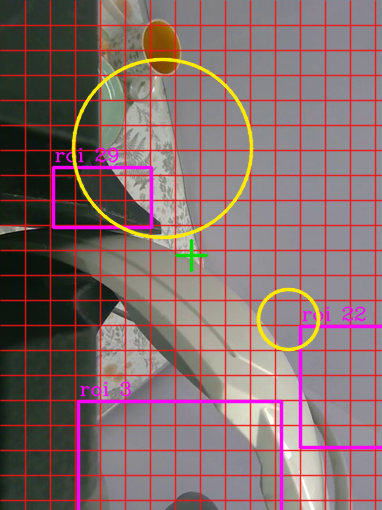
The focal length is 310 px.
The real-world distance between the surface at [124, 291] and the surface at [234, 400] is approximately 3.6 cm.
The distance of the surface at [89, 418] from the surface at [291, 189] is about 61.9 cm.
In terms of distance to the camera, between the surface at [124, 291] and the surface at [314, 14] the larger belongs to the surface at [314, 14].
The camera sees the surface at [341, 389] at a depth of 74.6 cm.
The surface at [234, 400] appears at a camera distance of 7.0 cm.
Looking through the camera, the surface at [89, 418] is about 3.3 cm away.
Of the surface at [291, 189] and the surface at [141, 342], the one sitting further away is the surface at [141, 342].
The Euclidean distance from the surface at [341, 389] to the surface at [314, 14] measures 76.5 cm.
